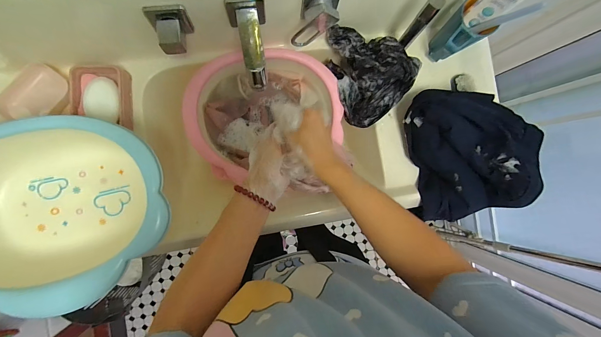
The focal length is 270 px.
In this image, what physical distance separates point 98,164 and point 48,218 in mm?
125

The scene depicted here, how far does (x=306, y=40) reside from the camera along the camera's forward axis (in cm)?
47.2

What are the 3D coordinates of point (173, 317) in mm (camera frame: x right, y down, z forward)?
(-134, 158, 280)

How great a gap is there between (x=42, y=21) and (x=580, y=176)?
5.502ft

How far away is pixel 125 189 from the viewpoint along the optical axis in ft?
1.62

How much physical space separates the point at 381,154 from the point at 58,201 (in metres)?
0.61

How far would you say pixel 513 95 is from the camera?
3.603 ft

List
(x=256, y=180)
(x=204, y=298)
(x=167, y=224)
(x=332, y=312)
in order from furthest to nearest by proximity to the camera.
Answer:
(x=167, y=224), (x=256, y=180), (x=204, y=298), (x=332, y=312)

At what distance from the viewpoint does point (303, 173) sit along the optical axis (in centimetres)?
40.2

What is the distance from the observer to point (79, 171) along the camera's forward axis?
47.6 cm

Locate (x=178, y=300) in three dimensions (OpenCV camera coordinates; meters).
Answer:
(-0.133, 0.143, 0.290)

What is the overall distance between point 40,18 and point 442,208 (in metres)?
0.81

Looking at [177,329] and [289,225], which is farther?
[289,225]

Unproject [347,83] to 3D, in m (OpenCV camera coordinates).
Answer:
(0.094, -0.172, 0.535)

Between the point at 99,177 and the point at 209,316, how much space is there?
359 mm

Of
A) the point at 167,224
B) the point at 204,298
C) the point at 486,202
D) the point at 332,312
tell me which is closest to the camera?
the point at 332,312

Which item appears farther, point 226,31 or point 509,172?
point 226,31

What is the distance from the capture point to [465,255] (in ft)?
4.41

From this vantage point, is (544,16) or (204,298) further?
(544,16)

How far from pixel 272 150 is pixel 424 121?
0.30 m

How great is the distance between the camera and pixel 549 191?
118.0 centimetres

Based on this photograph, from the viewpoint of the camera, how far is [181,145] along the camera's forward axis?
1.948ft

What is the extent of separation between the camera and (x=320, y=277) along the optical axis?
0.34m
